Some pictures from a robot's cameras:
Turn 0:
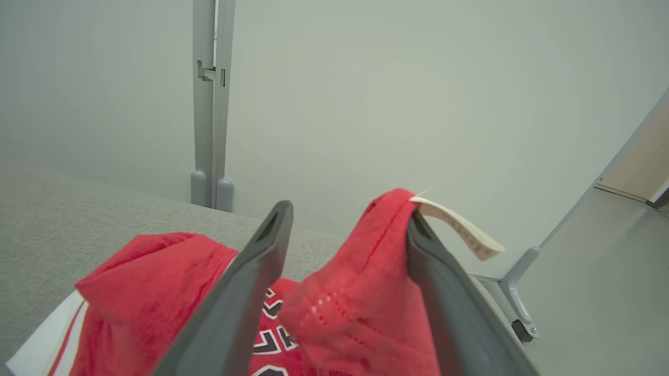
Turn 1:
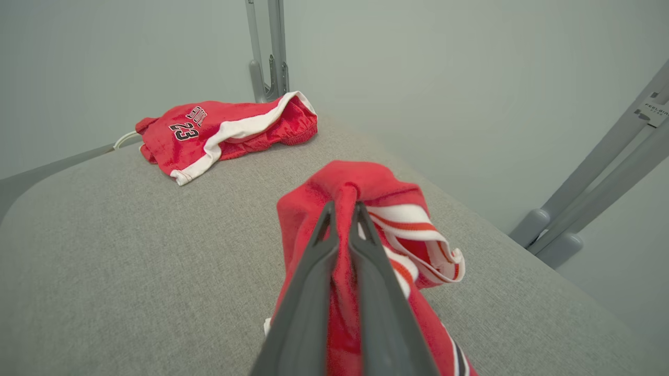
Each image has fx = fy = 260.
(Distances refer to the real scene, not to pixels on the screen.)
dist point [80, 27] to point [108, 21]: 0.07 metres.
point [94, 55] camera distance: 0.70 metres.
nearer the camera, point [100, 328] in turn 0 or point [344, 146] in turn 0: Point [100, 328] in turn 0.
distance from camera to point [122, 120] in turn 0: 0.59 metres.
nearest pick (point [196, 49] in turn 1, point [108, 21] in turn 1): Point [108, 21] in turn 1.
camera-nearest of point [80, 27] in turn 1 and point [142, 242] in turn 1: Point [142, 242] in turn 1.
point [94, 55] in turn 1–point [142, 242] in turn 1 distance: 0.77 metres.
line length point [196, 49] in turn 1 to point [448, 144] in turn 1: 0.85 metres.
